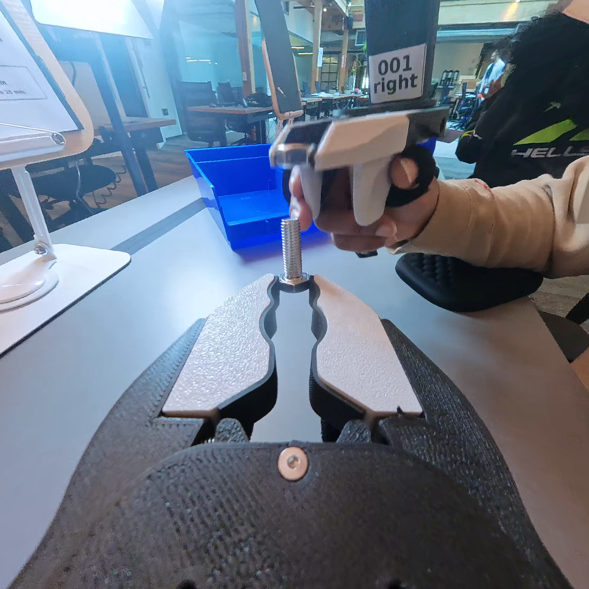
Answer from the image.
(1) the camera and point (283, 275) more than 0.058 m apart?
(A) Yes
(B) No
Solution: A
(2) How far is the grey table at (178, 286) away from the threaded bolt at (290, 248)?
(A) 0.149 m
(B) 0.257 m
(C) 0.086 m
Solution: B
(3) Compute the depth of the threaded bolt at (290, 248) in camera coordinates.
(A) 0.213 m
(B) 0.124 m
Solution: B
(4) Please give distance of point (91, 97) from point (224, 355).
(A) 2.510 m
(B) 4.658 m
Solution: A
(5) Of the two, the grey table at (178, 286) and point (224, 355), which is closest to the camera?
(A) the grey table at (178, 286)
(B) point (224, 355)
Solution: B
(6) Tell me the distance from the viewpoint to point (349, 200).
(A) 0.101 m
(B) 0.181 m
Solution: B
